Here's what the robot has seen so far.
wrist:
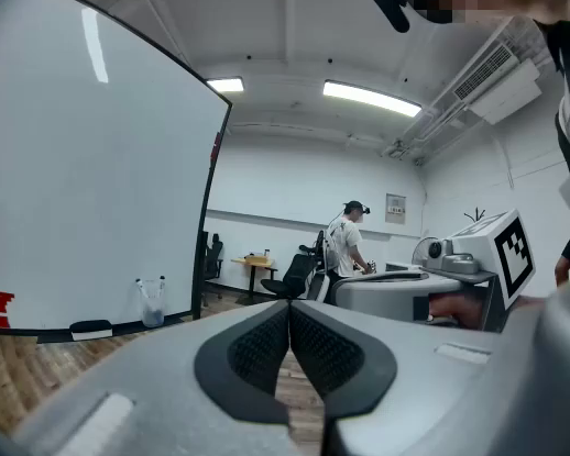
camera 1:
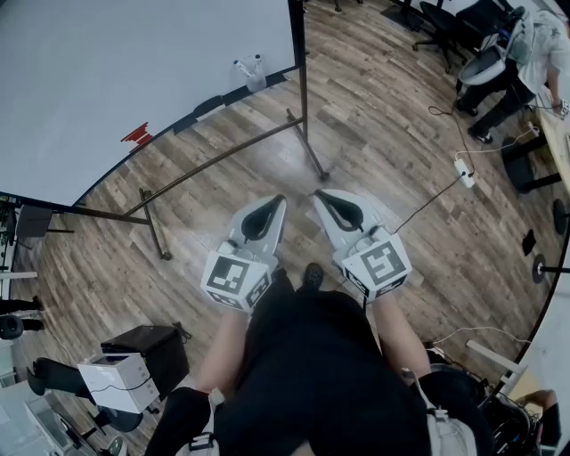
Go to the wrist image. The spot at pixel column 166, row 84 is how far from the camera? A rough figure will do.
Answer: Approximately 0.4 m.
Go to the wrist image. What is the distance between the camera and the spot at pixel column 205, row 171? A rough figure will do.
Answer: 0.6 m from the camera.
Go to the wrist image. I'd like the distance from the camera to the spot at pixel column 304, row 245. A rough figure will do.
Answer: It's 3.0 m away.
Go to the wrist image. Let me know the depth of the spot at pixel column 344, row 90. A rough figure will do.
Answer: Roughly 1.5 m from the viewpoint.
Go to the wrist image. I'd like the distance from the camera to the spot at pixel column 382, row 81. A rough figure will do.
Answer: It's about 1.6 m away.
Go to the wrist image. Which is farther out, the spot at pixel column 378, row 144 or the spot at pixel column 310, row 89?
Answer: The spot at pixel column 378, row 144 is more distant.
